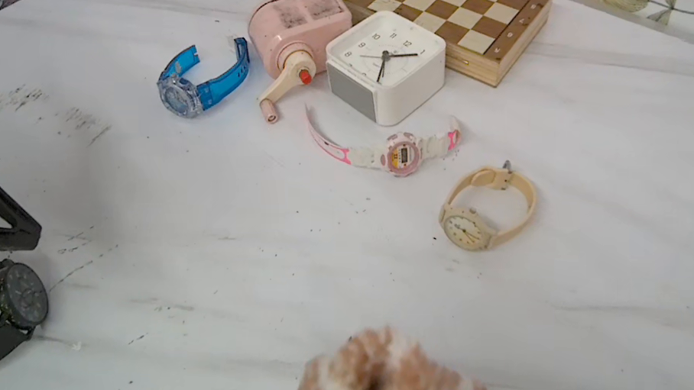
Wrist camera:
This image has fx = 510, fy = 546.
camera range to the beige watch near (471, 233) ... 35 centimetres
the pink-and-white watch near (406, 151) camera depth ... 40 centimetres
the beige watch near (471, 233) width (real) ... 5 centimetres
